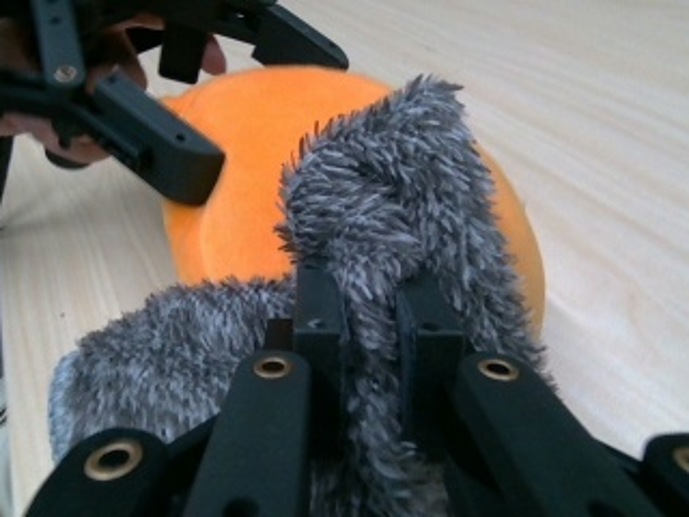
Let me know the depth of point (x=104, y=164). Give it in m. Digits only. 0.326
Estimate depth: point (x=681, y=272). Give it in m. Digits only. 0.205
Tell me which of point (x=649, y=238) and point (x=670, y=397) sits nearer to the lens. point (x=670, y=397)
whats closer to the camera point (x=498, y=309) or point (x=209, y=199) point (x=498, y=309)
